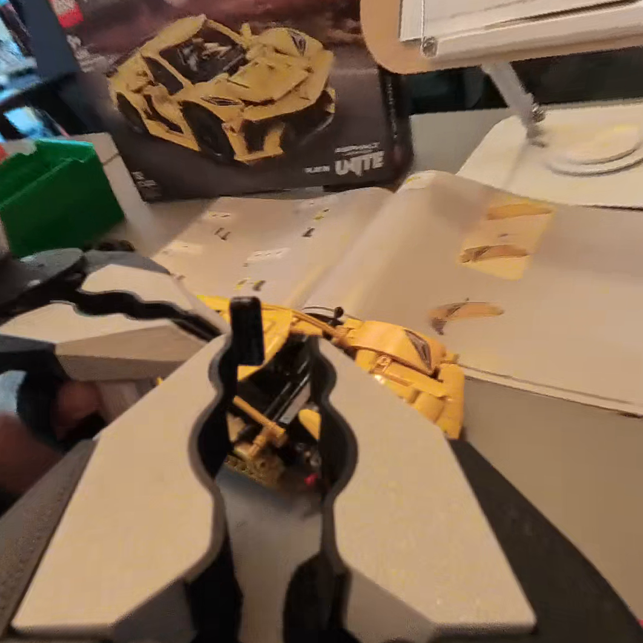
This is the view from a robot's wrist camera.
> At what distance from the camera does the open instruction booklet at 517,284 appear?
around 38.2 centimeters
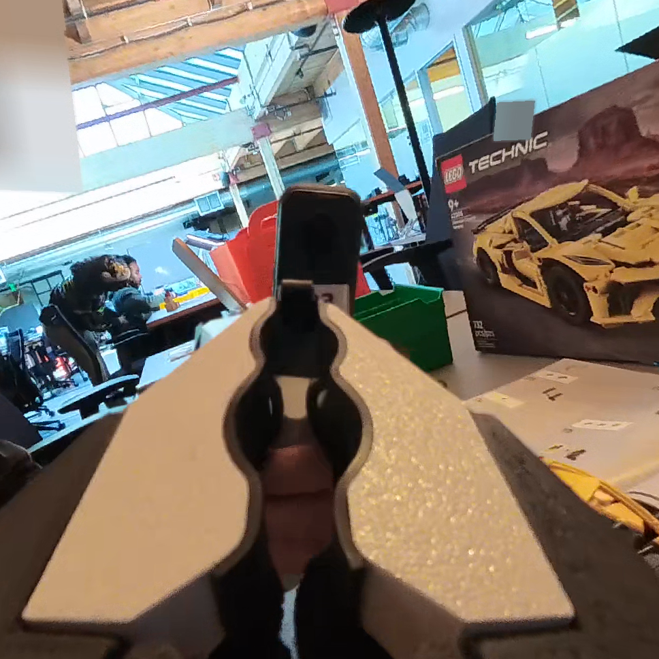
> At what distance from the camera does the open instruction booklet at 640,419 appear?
around 41.9 centimeters
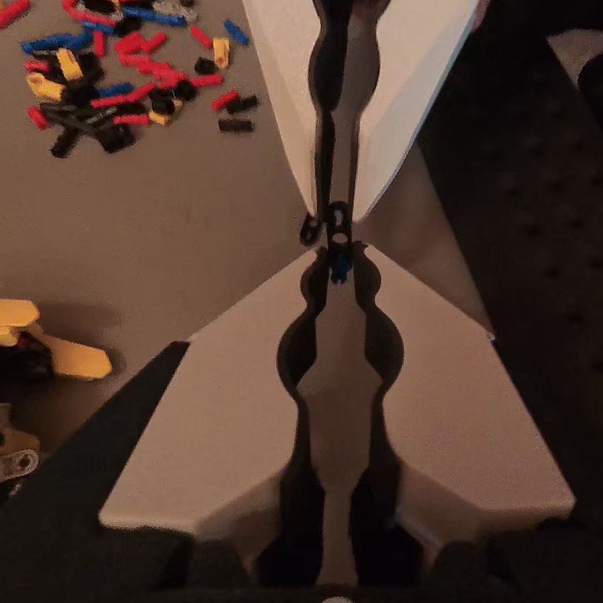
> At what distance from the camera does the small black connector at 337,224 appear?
around 14.4 centimeters
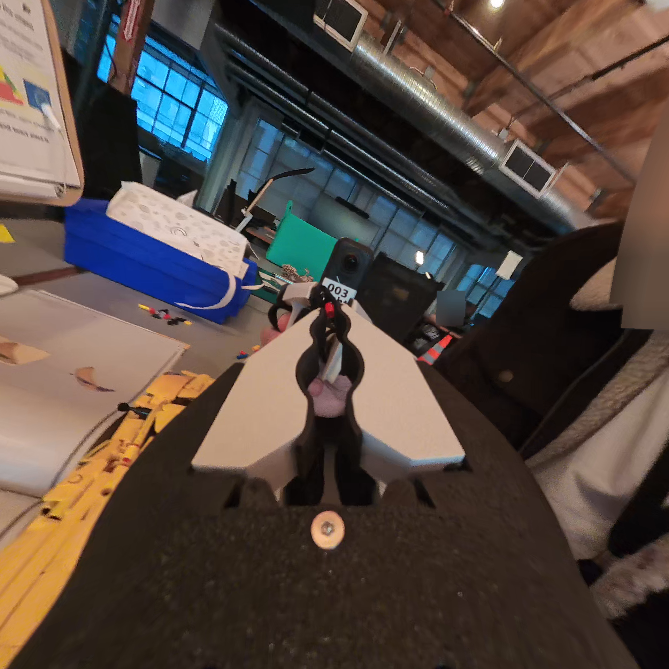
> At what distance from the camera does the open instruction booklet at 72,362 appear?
around 28.7 centimeters
